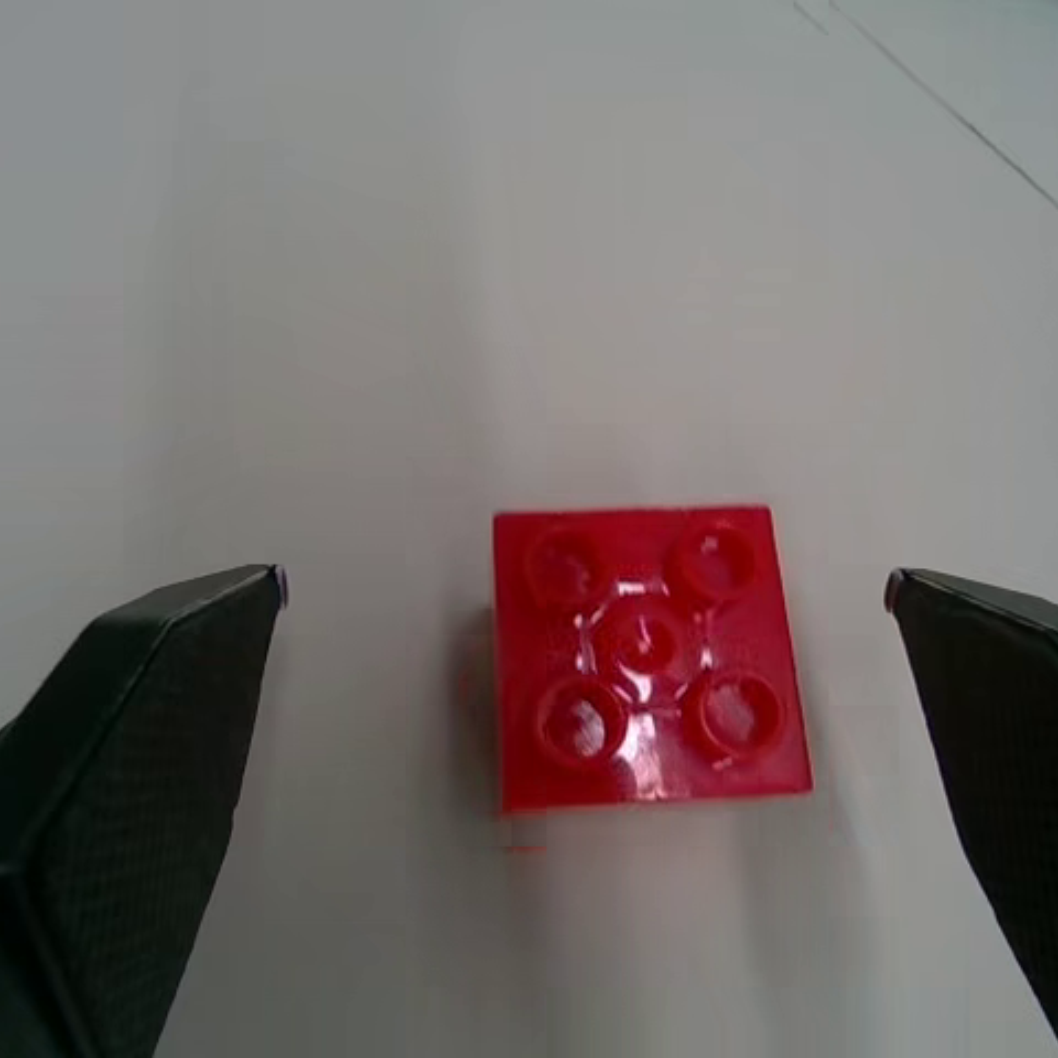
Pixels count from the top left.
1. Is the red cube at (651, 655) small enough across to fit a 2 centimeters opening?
No
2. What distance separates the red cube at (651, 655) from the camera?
9.6 centimeters.
